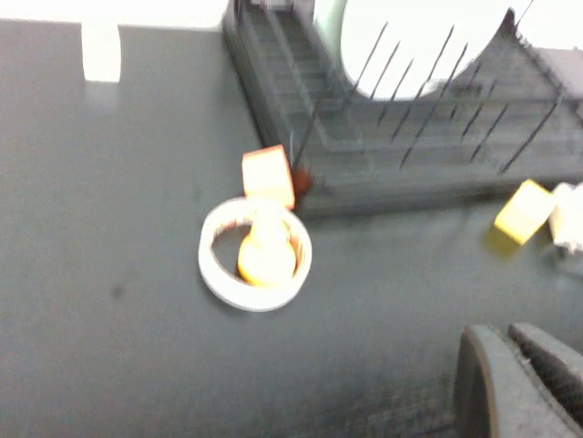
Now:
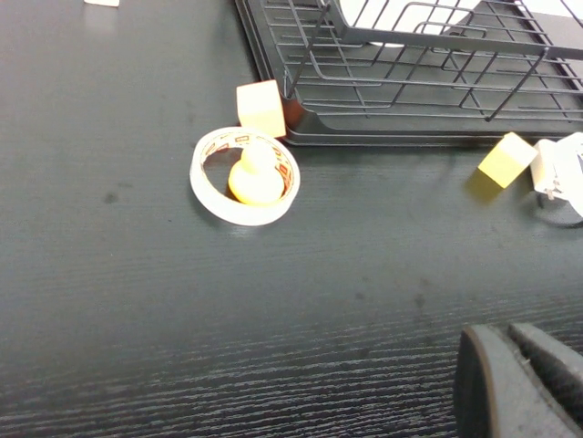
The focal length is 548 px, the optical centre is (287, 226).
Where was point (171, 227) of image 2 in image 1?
[181, 317]
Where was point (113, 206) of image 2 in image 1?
[120, 299]
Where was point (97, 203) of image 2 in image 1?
[104, 298]
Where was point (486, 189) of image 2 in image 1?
[504, 245]
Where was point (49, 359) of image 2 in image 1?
out of view
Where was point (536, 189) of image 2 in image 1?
[555, 242]
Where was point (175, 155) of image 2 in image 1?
[182, 236]
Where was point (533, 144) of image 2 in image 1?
[551, 191]
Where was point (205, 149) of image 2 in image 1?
[213, 228]
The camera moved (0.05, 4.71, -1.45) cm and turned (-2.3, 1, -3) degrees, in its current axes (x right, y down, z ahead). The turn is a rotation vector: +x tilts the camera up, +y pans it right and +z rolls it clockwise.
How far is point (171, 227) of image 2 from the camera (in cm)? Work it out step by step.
In image 1: (181, 317)
Lens distortion: small
With the camera's turn undone = (181, 317) rotated by (2.3, -1, 3) degrees = (168, 289)
Disparity in y = 289 − 227 = 62 px
Pixels from centre = 289 − 226 = 63 px
Depth = (focal length × move down − pixels from centre × move ahead) / disparity = (548 × 4.71 − 63 × (-1.45)) / 62 = (2581.08 − (-91.35)) / 62 = 2672.43 / 62 = 43.1 cm
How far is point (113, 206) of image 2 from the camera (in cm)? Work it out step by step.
In image 1: (120, 299)
Lens distortion: small
With the camera's turn undone = (120, 299) rotated by (2.3, -1, 3) degrees = (107, 268)
Disparity in y = 268 − 206 = 62 px
Pixels from centre = 268 − 226 = 42 px
Depth = (focal length × move down − pixels from centre × move ahead) / disparity = (548 × 4.71 − 42 × (-1.45)) / 62 = (2581.08 − (-60.9)) / 62 = 2641.98 / 62 = 42.6 cm
